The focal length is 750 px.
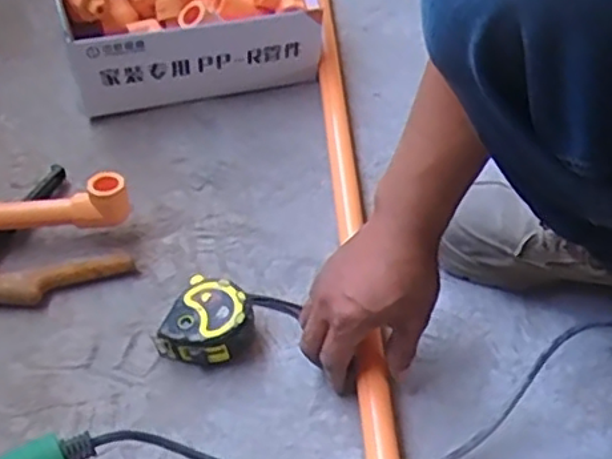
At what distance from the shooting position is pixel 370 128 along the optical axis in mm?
840

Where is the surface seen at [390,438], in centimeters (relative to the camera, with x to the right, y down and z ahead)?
(6.6, 16.4, 59.4)

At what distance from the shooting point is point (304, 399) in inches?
24.76

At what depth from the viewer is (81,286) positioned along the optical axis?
68.8 cm

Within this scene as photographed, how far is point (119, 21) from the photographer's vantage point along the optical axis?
905 mm

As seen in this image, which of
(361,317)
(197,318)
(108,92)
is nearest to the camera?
(361,317)

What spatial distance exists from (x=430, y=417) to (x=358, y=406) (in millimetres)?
60

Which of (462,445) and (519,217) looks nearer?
(462,445)

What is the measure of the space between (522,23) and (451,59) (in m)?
0.048

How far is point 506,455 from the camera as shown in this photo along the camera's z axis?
600 millimetres

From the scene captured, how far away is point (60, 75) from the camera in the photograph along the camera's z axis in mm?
885

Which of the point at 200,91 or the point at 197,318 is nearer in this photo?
the point at 197,318

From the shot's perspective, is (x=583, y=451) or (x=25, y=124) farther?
(x=25, y=124)

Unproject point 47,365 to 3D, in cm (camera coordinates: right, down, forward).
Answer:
(-22.1, 11.6, 64.2)

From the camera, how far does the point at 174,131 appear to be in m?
0.843

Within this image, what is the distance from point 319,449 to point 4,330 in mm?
295

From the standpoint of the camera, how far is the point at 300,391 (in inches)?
24.95

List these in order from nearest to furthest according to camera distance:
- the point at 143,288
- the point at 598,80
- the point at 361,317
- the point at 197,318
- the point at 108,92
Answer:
the point at 598,80
the point at 361,317
the point at 197,318
the point at 143,288
the point at 108,92

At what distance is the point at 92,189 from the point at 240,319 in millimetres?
193

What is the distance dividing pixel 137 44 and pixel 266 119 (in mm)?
163

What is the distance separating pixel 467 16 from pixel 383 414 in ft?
1.221

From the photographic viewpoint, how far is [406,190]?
55.3cm

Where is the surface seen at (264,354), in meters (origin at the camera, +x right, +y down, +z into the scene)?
(-0.037, 0.109, 0.656)
